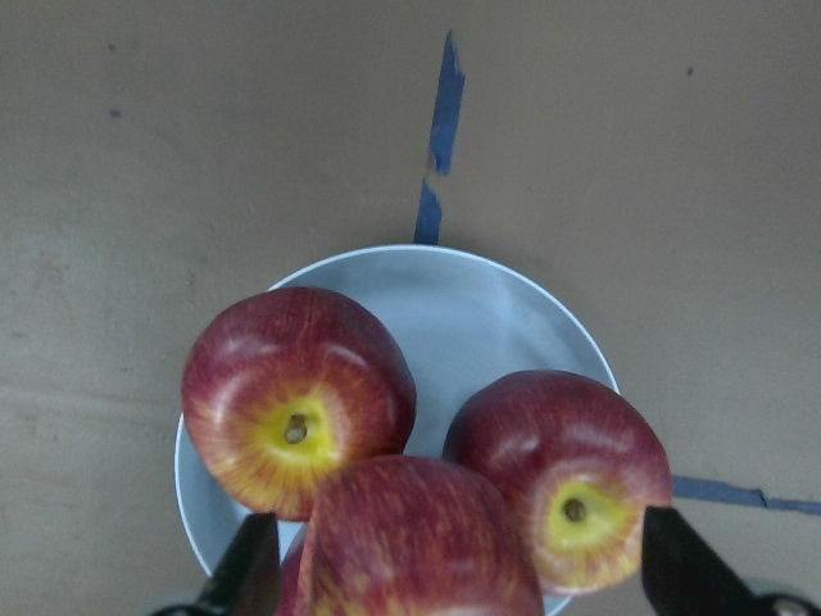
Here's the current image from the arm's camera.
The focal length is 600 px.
claw tip to the plate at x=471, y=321 distance = 100 mm.
the darker apple at x=298, y=384 approach-axis distance ahead of gripper = 22 mm.
the darker apple at x=298, y=384 vertical displacement from TCP boresight, wrist camera = Up by 33 mm.
lateral correction for the darker apple at x=298, y=384 = Left by 47 mm.
